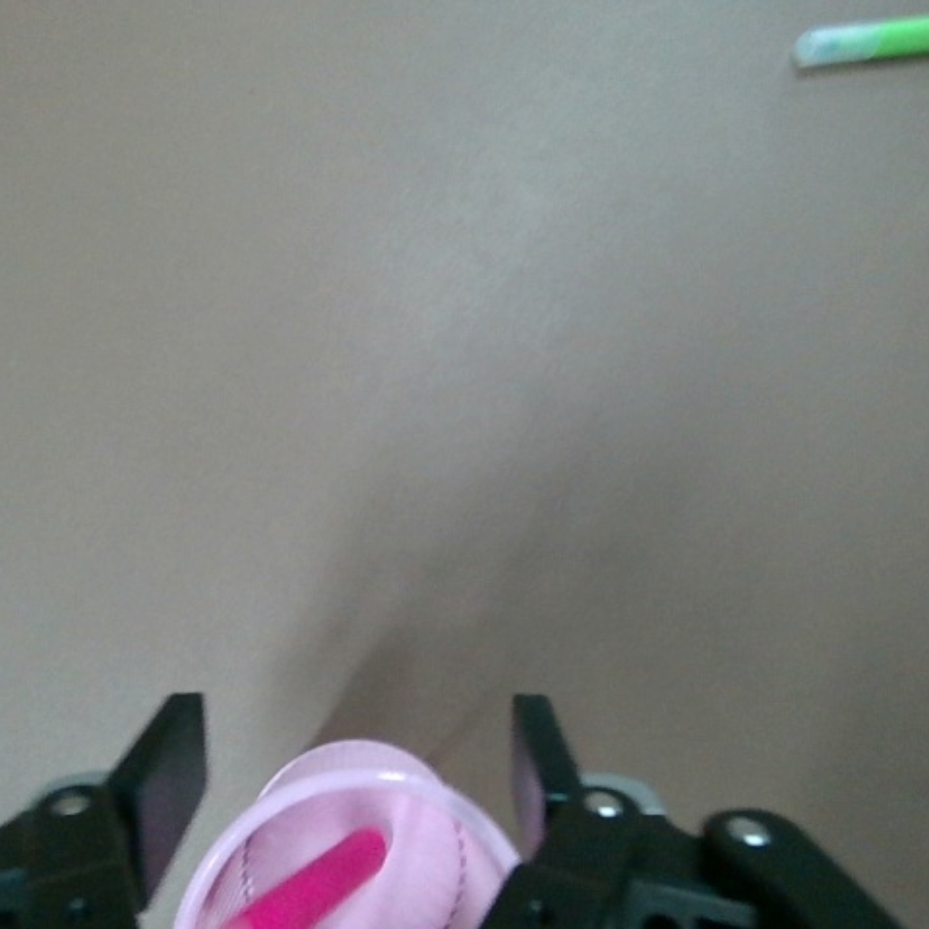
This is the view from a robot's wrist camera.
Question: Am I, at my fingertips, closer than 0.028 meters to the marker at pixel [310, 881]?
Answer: Nope.

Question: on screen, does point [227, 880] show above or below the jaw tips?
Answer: Below.

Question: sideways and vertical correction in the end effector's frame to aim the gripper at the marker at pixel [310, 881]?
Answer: Left by 0.015 meters, down by 0.051 meters.

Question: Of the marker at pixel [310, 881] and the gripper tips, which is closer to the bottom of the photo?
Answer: The marker at pixel [310, 881].

